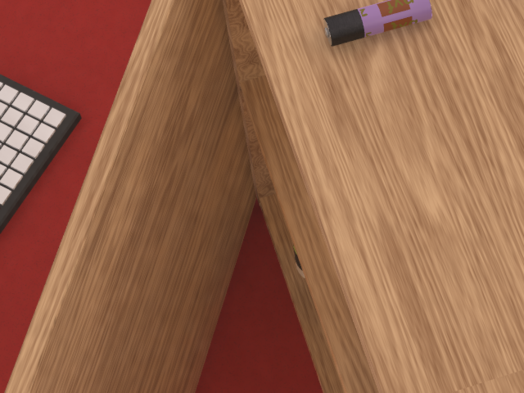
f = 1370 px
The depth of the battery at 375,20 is 0.839 metres.
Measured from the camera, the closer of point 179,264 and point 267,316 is point 179,264.
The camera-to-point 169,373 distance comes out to 1.106 metres.
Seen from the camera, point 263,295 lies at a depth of 1.263 metres.
